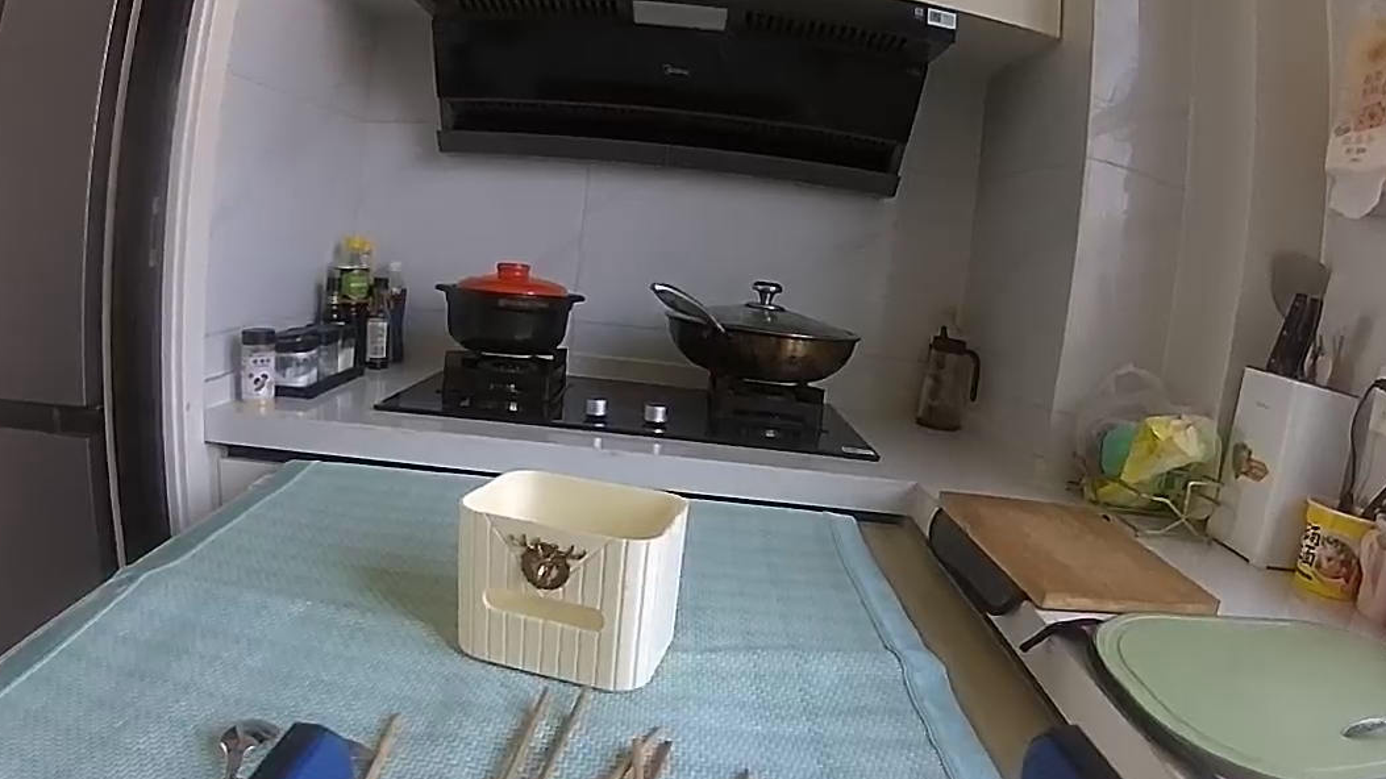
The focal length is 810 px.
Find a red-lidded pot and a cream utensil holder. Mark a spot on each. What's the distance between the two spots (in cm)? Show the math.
Red-lidded pot: pixel (510, 311), depth ≈ 126.6 cm
Cream utensil holder: pixel (567, 573), depth ≈ 58.8 cm
Offset in the image plane ≈ 39.8 cm
Depth offset = 126.6 - 58.8 = 67.8 cm
Distance = sqrt(offset in the image plane^2 + depth offset^2) = sqrt(39.8^2 + 67.8^2) = 78.6 cm
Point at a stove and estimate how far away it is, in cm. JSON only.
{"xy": [473, 388], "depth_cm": 129.1}
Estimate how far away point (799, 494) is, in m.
1.086
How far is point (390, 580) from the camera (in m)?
0.745
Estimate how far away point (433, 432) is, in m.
1.068
